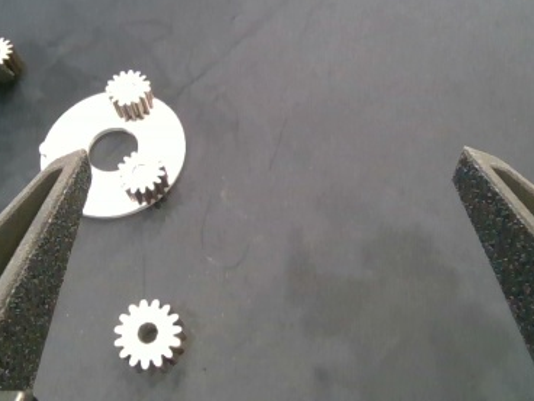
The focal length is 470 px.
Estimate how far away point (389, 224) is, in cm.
41.1
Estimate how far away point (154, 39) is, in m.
0.525
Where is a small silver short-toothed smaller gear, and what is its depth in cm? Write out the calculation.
Location: (128, 90)
Edge pixels: (120, 73), (144, 119)
Size in the image = sqrt((144 - 120)^2 + (119 - 73)^2) = 52 px
Physical size: about 5.0 cm
Distance from the camera = focal length * physical size / size in the image = 470 * 5.0 / 52 = 45.2 cm
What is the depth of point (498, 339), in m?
0.364
